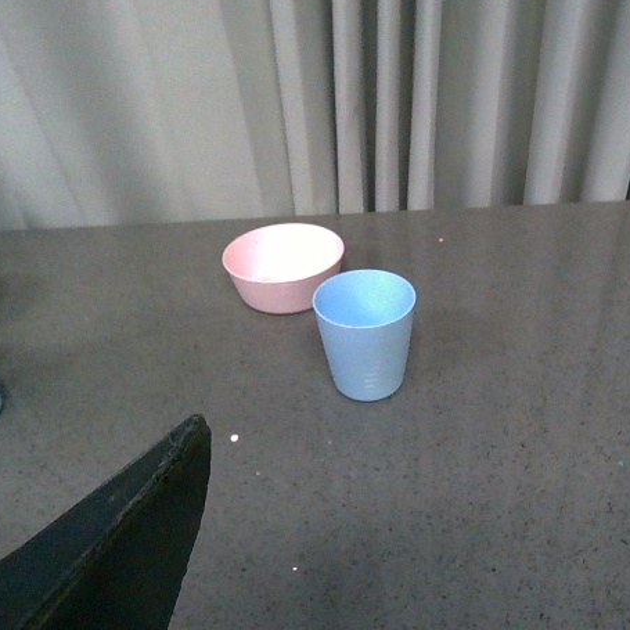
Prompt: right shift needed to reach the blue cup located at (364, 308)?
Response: No

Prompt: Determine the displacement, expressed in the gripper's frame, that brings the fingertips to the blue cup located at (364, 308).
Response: 3.0 cm to the left, then 15.8 cm down, then 31.2 cm forward

